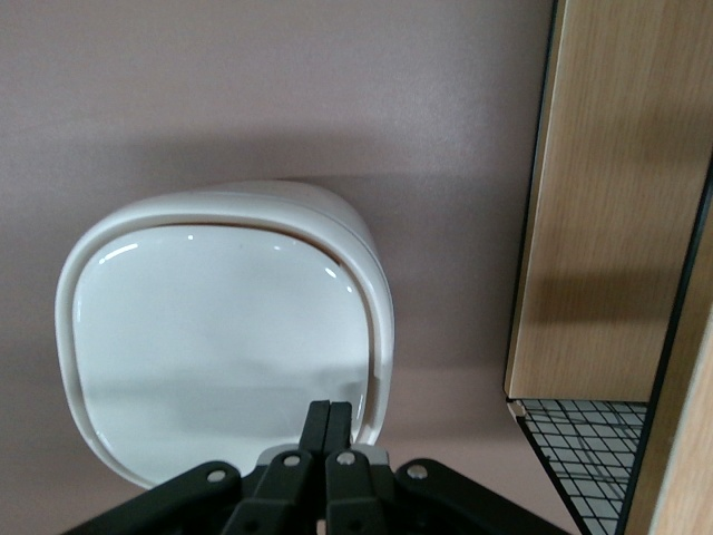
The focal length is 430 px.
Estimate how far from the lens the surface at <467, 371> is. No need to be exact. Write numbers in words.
thirty-two centimetres
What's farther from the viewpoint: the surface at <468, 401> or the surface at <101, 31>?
the surface at <468, 401>
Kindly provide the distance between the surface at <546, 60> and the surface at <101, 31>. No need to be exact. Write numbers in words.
twenty-seven centimetres
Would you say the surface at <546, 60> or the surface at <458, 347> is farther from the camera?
the surface at <458, 347>
